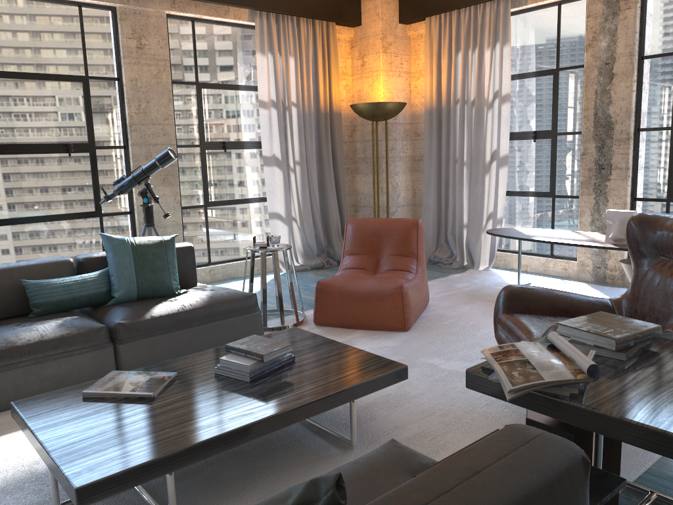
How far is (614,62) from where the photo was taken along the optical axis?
5.26 metres

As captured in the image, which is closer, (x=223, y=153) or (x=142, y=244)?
(x=142, y=244)

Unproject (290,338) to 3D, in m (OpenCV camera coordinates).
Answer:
(-0.25, 0.47, 3.19)

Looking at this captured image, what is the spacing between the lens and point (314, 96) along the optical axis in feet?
22.1

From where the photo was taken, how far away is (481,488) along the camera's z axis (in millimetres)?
1083

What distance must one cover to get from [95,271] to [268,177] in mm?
2860

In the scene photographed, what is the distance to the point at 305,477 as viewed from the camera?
2387 millimetres

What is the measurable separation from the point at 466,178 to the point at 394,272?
88.5 inches

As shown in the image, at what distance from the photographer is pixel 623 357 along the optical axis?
2.02 m

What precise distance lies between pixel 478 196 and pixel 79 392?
4697 mm

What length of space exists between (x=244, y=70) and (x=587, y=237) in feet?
12.7

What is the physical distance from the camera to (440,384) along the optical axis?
327 centimetres

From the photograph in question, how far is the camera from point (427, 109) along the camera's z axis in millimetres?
6785

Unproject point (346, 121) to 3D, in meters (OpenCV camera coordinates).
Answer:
(0.12, -1.62, 7.20)

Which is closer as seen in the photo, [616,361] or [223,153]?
[616,361]

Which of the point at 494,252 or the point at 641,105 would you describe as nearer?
the point at 641,105

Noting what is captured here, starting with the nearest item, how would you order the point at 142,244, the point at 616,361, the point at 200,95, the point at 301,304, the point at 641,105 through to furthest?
the point at 616,361 < the point at 142,244 < the point at 301,304 < the point at 641,105 < the point at 200,95

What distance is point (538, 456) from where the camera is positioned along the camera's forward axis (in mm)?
1191

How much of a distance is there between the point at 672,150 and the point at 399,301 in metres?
2.88

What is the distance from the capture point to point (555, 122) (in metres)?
5.85

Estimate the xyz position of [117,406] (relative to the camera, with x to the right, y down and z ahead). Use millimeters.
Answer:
(-899, 629, 2389)

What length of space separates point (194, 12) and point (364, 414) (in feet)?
14.7

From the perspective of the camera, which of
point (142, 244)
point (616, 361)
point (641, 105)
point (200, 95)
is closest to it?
point (616, 361)
